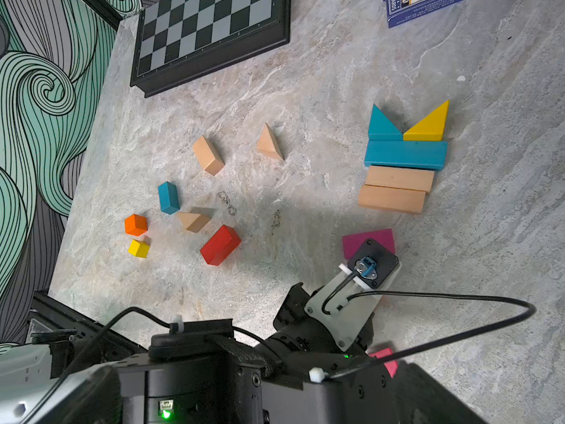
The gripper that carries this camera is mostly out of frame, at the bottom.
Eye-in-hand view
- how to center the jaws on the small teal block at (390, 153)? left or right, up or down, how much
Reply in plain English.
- Approximately 0.174 m to the right and 0.021 m up.
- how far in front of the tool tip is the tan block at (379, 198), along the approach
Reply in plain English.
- 0.282 m ahead.
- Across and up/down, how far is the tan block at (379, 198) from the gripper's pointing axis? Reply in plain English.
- The sideways and vertical offset from the gripper's axis to the tan block at (379, 198) is 0.159 m to the right and 0.026 m down.
